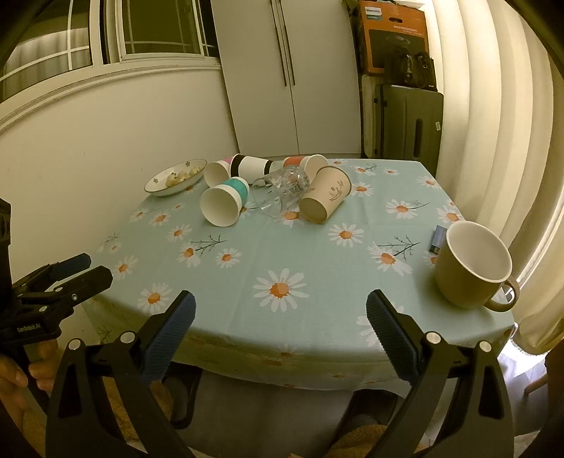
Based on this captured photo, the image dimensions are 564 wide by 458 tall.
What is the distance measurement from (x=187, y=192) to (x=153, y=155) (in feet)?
1.79

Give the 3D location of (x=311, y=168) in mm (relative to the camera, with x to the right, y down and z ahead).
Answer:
(59, -123, 391)

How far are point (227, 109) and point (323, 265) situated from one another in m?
1.68

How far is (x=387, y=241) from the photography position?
289mm

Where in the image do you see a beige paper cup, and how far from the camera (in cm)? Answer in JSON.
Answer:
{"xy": [325, 198], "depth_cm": 31.6}

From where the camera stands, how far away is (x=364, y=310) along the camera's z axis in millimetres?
215

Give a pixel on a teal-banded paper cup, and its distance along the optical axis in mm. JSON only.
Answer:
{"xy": [223, 204], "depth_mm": 356}

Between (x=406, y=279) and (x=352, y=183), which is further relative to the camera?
(x=352, y=183)

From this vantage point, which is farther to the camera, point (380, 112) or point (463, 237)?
point (380, 112)

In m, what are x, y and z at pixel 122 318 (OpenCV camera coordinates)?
(-0.270, 0.145, 0.281)

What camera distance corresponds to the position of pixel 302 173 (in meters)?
0.38

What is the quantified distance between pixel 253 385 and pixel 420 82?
1.45m

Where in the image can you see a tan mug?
(472, 264)

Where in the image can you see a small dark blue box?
[439,240]

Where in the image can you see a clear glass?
[282,190]

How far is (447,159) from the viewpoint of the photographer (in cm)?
86.5

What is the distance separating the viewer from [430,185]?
39.1cm

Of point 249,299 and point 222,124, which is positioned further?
point 222,124

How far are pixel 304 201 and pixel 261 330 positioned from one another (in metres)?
0.20

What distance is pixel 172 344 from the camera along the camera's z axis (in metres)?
0.08

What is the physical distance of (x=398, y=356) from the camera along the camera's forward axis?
0.227 feet

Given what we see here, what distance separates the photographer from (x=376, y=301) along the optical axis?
0.10m
